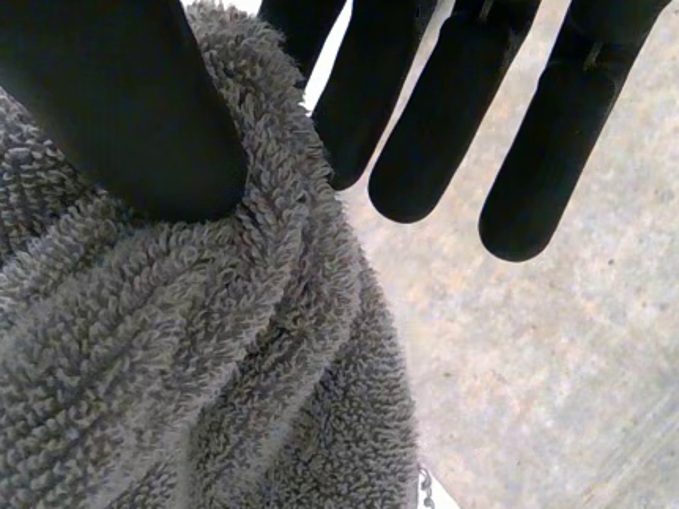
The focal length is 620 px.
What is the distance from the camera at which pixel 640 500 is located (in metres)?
0.59

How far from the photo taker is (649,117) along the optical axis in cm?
66.6

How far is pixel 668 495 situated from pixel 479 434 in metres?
0.20

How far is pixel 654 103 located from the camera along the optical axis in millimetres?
666

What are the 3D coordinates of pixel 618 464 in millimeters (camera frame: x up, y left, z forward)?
(-204, -271, 612)

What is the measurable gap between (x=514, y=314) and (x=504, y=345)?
3.8 cm

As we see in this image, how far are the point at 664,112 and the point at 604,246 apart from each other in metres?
0.15

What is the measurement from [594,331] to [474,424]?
0.563 ft

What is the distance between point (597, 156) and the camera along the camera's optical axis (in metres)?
0.69

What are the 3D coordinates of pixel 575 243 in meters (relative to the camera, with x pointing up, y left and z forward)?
(0.012, -0.260, 0.689)

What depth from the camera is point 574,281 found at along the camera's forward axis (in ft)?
2.23

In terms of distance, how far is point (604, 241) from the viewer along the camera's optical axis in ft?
2.19

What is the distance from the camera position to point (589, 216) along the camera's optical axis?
0.69 metres

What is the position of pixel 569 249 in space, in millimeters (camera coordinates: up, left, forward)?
(5, -254, 692)

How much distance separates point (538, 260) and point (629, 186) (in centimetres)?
12.5

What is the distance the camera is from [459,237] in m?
0.79

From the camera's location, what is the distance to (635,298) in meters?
0.64

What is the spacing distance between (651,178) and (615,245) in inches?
3.06
